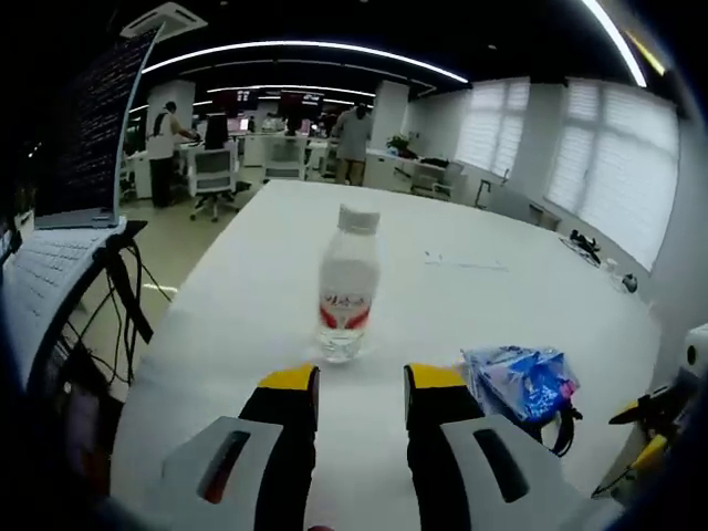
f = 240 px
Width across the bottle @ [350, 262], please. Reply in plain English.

About 0.050 m across.

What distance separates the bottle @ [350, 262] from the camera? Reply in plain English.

0.192 m from the camera.

